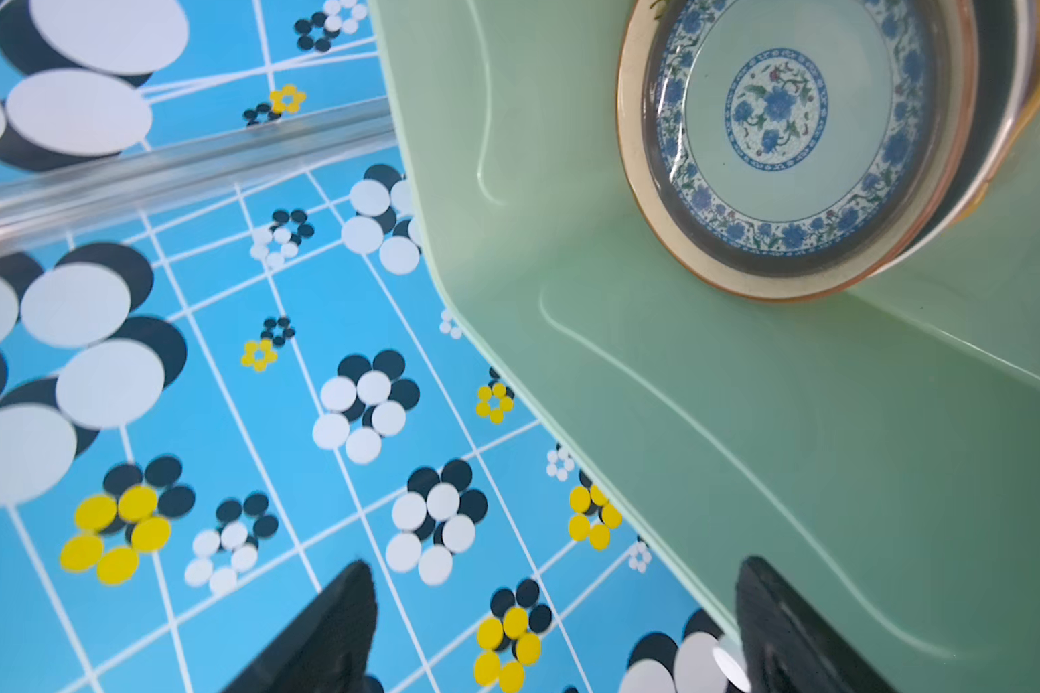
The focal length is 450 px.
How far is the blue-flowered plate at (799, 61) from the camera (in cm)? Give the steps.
Real span ≈ 17.0 cm
Edge pixels: (619, 118), (970, 118)
Apparent span = 970 - 619 = 351 px
Depth = focal length × real span / apparent span = 450 × 17.0 / 351 = 21.8 cm
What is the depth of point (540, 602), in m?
0.494
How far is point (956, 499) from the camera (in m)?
0.182
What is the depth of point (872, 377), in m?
0.225
